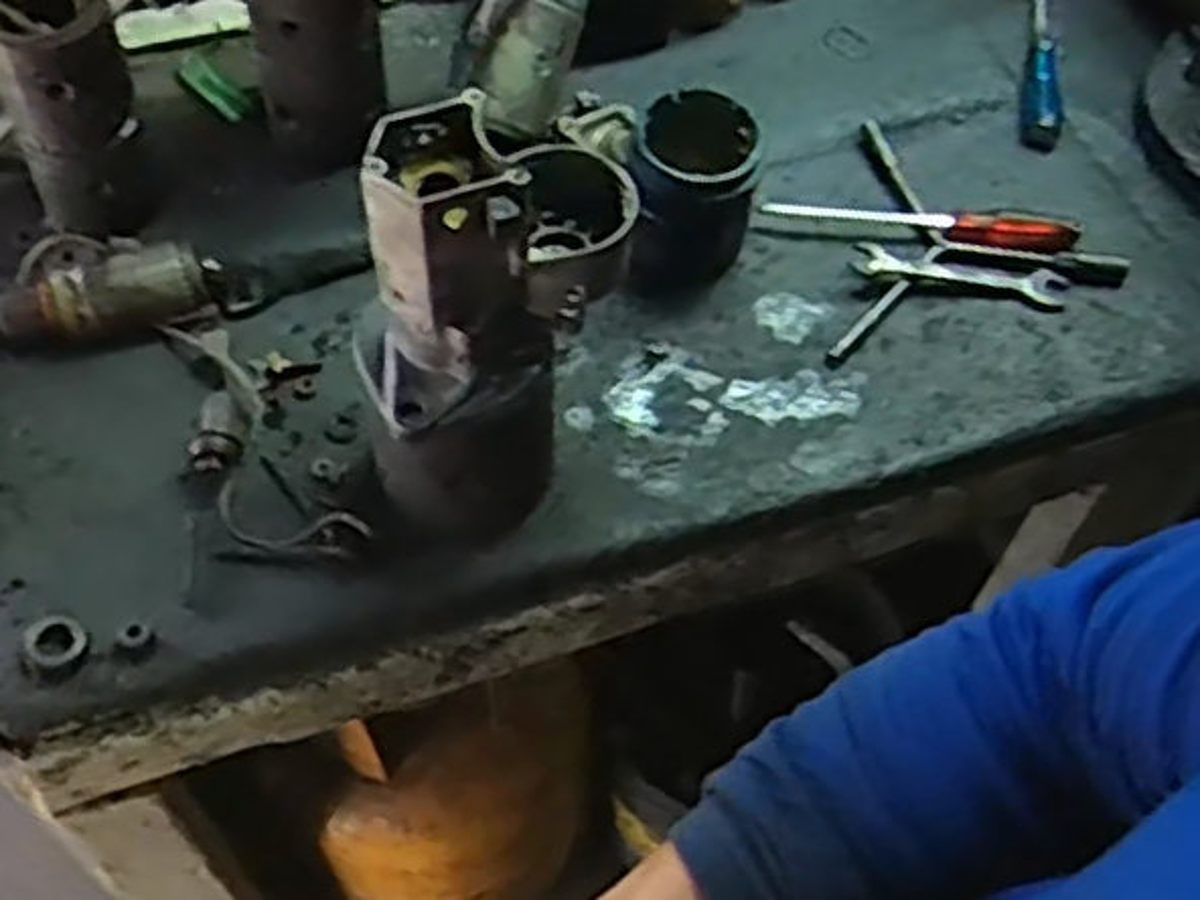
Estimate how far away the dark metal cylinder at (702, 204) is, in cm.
86.9
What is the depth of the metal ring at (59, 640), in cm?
71.5
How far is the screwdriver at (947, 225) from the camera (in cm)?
91.9
